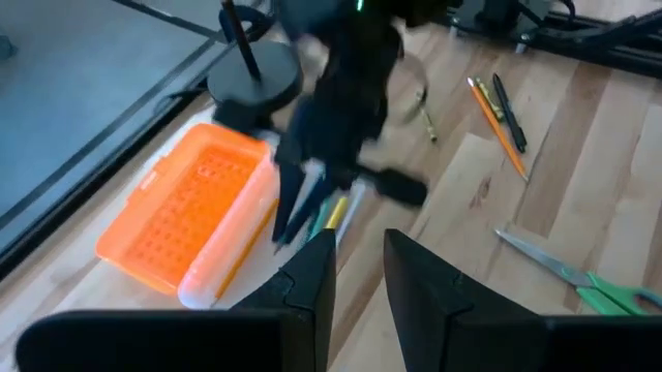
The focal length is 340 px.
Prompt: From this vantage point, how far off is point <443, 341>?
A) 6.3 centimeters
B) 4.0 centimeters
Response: A

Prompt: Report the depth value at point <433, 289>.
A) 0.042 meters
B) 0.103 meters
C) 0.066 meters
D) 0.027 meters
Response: C

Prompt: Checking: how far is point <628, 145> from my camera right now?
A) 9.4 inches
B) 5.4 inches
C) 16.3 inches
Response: C

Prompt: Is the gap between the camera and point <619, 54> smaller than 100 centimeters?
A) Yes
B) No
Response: A

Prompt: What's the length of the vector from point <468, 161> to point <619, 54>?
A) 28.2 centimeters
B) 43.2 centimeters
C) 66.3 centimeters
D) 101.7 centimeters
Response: A

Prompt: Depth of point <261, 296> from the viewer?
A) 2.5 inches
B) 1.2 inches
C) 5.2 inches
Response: A

